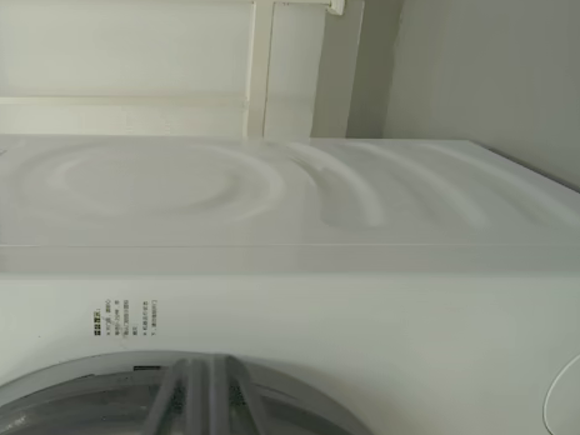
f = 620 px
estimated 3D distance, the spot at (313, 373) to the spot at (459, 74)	62cm.
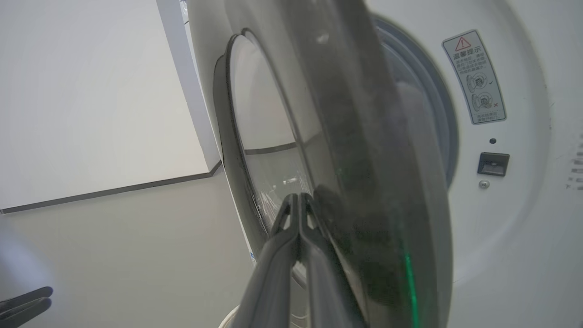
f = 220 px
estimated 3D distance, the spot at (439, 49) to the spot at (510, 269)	21cm.
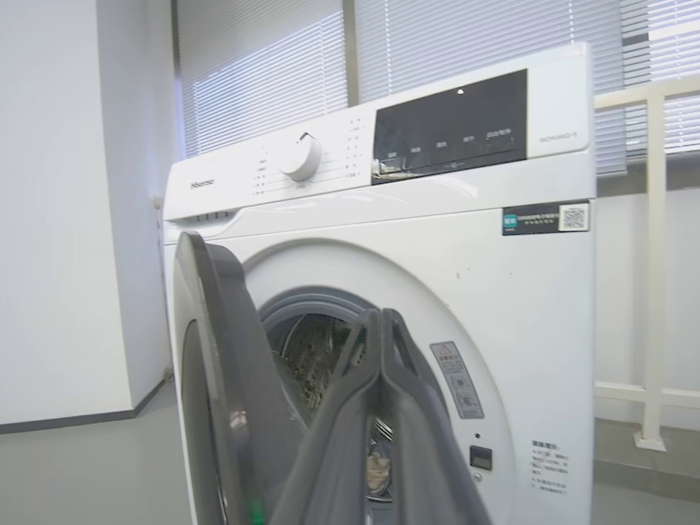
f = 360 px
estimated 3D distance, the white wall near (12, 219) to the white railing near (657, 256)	211cm.
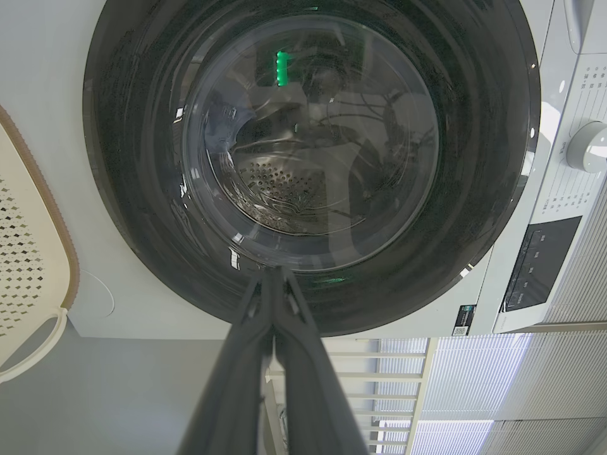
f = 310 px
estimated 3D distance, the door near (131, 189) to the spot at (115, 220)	5cm.
